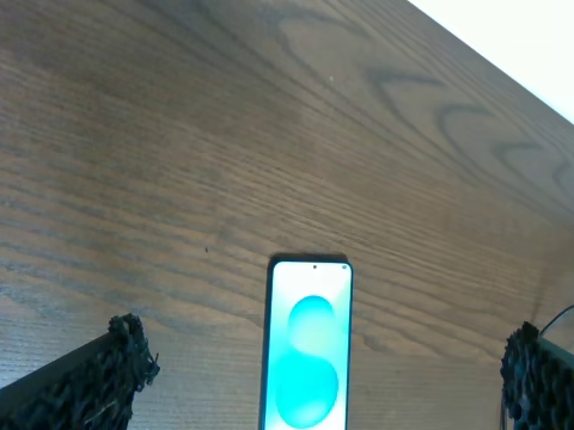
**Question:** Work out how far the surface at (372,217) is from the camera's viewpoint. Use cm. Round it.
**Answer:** 35

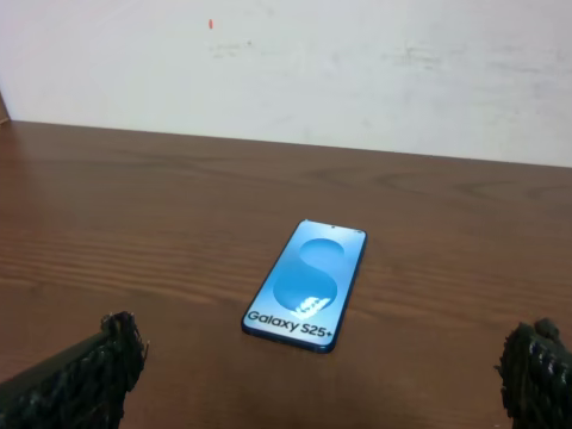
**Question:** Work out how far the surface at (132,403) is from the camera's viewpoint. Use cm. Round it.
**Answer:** 26

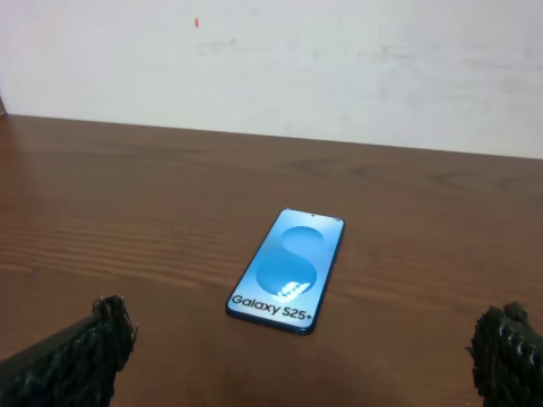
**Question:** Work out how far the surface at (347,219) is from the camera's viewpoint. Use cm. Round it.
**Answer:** 42

